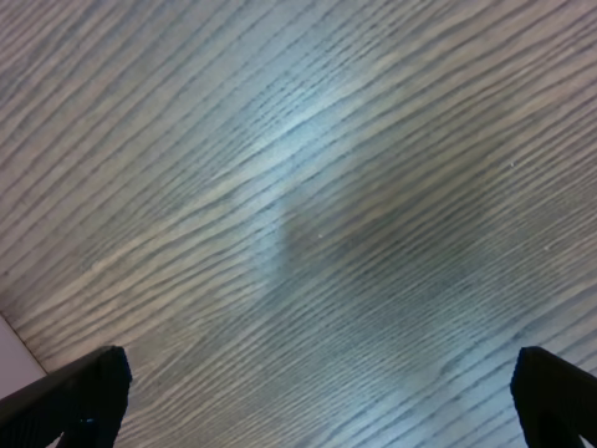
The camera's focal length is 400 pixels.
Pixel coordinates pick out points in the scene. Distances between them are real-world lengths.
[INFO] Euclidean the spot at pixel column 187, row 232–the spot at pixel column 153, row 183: 3.4 cm
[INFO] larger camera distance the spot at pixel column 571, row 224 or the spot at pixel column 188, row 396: The spot at pixel column 188, row 396
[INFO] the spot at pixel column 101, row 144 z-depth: 23.7 cm
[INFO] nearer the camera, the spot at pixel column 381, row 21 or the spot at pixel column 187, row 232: The spot at pixel column 381, row 21
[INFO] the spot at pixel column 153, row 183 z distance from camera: 23.7 cm
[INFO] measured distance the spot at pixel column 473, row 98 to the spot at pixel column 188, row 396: 24.3 cm
